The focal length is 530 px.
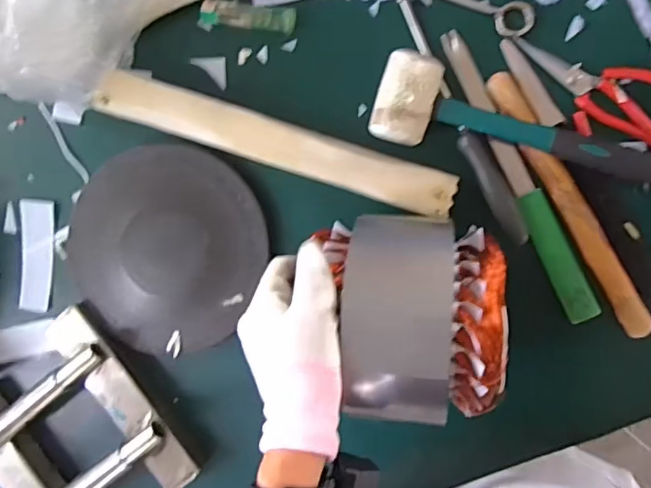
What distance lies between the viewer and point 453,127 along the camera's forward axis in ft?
1.492

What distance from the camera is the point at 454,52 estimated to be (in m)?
0.450

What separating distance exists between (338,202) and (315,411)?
21.3 centimetres

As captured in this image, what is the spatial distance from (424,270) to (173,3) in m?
0.338

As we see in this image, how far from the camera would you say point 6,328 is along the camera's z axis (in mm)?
578

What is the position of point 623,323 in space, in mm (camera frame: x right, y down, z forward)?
(253, 66, 443)

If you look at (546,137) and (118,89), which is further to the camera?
(118,89)

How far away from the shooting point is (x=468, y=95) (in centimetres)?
45.4

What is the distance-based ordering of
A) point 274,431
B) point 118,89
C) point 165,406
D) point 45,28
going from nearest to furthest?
point 274,431 → point 45,28 → point 118,89 → point 165,406

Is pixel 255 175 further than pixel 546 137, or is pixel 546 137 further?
pixel 255 175

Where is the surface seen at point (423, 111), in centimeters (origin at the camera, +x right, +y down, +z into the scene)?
(8.2, -11.1, 43.0)

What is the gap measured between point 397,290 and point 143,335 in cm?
28.6

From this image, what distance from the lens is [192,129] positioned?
482mm

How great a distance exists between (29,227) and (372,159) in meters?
0.353

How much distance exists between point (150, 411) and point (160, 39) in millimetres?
351

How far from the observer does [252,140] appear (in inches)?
18.41

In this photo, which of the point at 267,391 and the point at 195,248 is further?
the point at 195,248

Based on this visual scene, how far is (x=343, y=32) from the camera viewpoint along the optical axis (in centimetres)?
47.5

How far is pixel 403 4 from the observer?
453 millimetres

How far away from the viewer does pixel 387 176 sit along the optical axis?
1.485ft

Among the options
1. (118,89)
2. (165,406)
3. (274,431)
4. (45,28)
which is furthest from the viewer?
(165,406)

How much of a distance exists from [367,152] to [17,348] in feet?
1.345

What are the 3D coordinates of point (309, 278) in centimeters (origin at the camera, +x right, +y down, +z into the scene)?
(-0.9, 2.1, 35.8)
